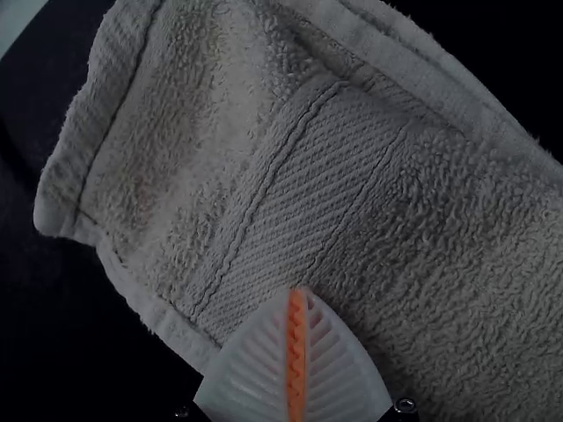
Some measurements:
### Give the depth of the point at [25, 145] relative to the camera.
Roughly 0.262 meters.

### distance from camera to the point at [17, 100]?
About 0.297 meters.

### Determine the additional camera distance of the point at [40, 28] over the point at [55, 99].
Looks like 0.069 meters.

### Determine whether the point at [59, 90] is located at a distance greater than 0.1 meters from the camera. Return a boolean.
true

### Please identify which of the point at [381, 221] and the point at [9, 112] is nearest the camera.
The point at [381, 221] is closest.

